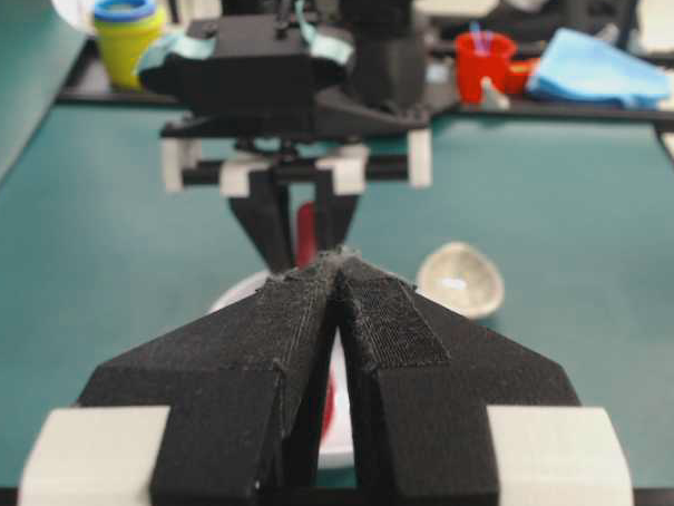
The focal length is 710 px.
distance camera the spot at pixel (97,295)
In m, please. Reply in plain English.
It's roughly 0.534 m from the lens.

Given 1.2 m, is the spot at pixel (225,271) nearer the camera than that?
yes

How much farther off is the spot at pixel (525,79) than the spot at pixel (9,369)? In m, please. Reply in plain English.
That's about 0.340 m.

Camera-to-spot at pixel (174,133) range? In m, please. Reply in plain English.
Around 0.353 m.

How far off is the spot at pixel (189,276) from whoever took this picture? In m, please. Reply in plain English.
0.554 m.

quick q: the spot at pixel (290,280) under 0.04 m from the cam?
no

